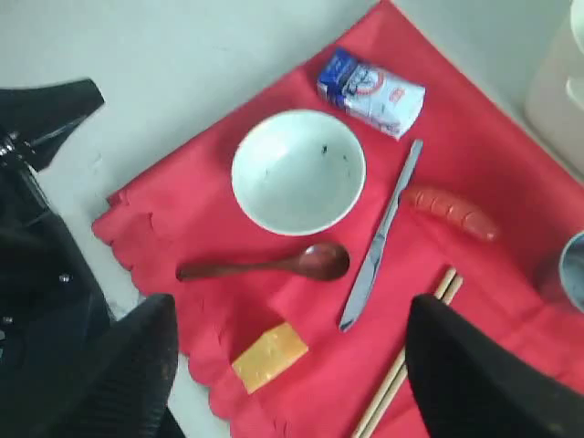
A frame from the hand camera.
gripper advance to level with the bowl at (298, 172): 14 inches
the bowl at (298, 172) lateral side: right
